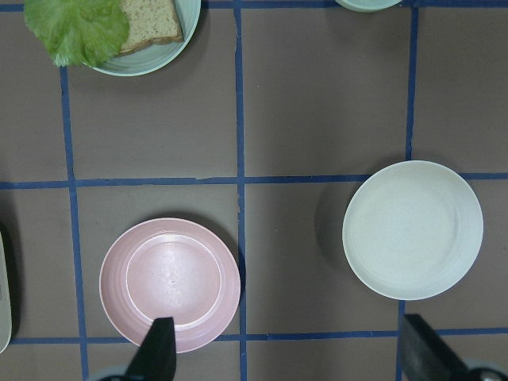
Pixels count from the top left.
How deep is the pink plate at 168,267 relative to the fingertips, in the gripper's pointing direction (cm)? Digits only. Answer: 37.7
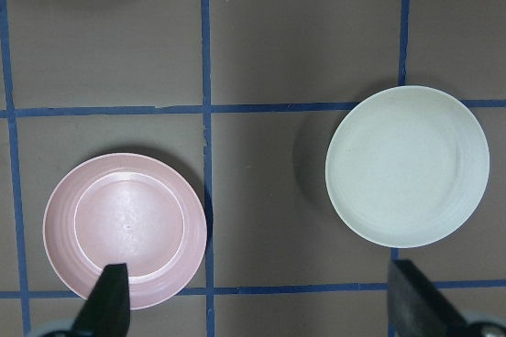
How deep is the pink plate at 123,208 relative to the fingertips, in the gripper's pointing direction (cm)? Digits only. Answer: 37.4
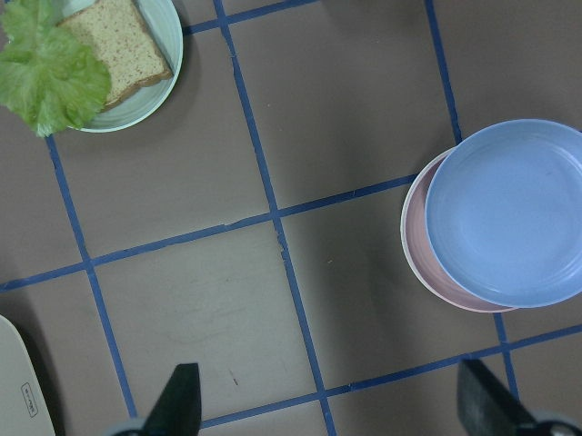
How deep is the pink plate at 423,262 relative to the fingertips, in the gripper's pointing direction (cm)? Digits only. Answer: 35.3
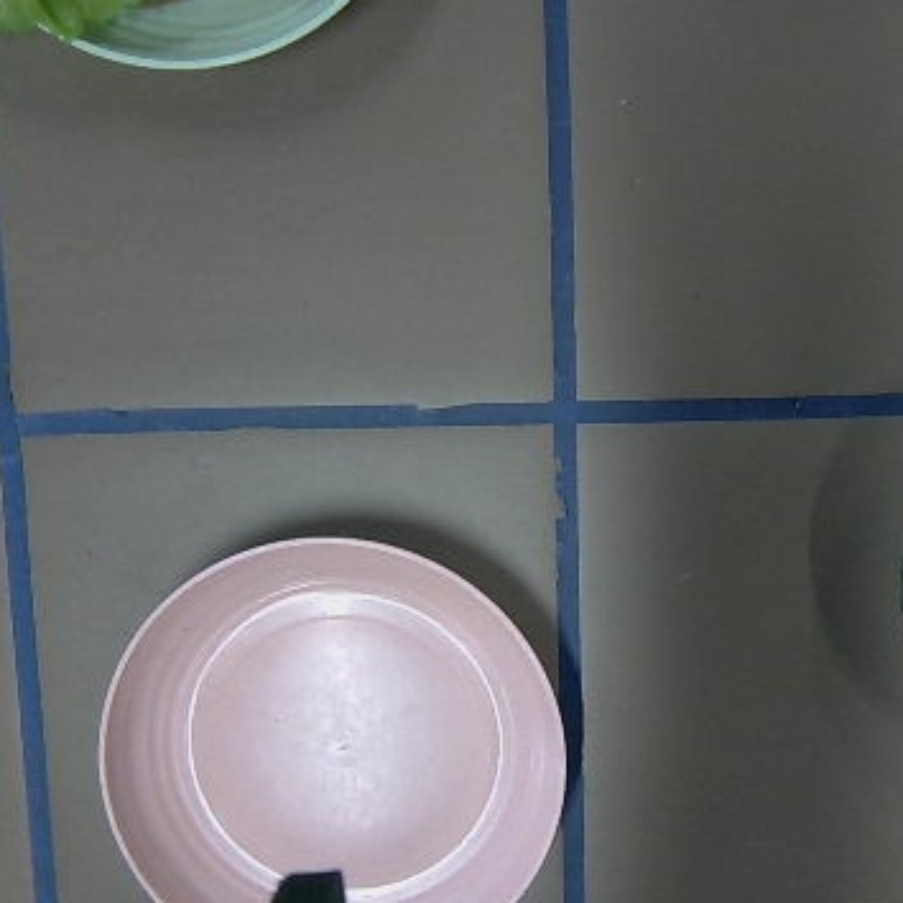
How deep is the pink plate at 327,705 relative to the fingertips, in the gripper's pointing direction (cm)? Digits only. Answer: 36.5
